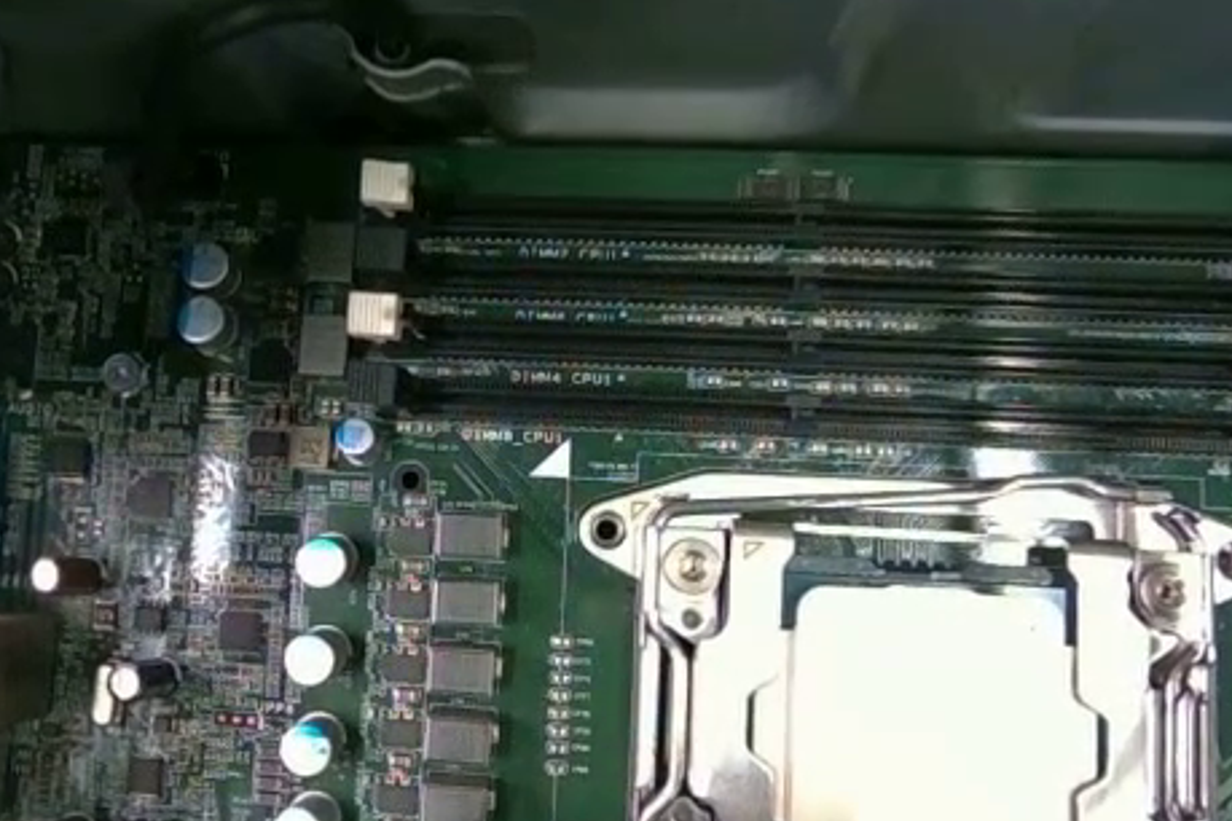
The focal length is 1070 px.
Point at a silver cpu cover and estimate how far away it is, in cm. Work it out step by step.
Pixel: (930, 747)
Edges: (636, 734), (1213, 743)
Span in the image = sqrt((1213 - 636)^2 + (743 - 734)^2) = 577 px
Actual span ≈ 8.6 cm
Depth = focal length * actual span / span in the image = 1070 * 8.6 / 577 = 15.9 cm
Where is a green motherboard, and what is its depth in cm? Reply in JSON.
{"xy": [768, 315], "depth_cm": 16.8}
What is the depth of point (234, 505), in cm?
17.1
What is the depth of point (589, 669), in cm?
16.6
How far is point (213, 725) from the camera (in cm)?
16.9
